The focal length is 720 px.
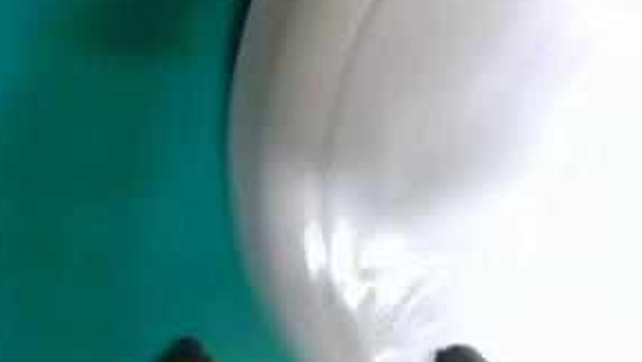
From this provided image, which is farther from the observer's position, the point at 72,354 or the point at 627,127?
the point at 72,354

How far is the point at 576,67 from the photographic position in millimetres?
112

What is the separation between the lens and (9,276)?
0.500 feet

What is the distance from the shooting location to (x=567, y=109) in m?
0.114

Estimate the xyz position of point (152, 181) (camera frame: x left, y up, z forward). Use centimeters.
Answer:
(3.5, 0.0, 14.8)

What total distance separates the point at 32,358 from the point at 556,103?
0.394ft

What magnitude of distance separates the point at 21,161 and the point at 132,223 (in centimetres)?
2.5

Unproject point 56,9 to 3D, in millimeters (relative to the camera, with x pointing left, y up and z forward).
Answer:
(51, 33, 136)

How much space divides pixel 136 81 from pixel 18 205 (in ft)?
0.117

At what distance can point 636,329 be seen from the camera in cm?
12.9

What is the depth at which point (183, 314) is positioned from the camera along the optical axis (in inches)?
6.22

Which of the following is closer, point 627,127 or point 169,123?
point 627,127

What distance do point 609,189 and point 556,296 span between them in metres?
0.021

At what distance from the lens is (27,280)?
0.501 ft

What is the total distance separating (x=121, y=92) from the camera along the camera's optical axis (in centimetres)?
14.2

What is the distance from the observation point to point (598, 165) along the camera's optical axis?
0.117 m

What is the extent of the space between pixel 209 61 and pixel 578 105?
7.0 centimetres

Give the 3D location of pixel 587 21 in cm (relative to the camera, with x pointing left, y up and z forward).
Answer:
(-4.1, 2.5, 10.9)

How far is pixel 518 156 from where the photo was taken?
0.384ft
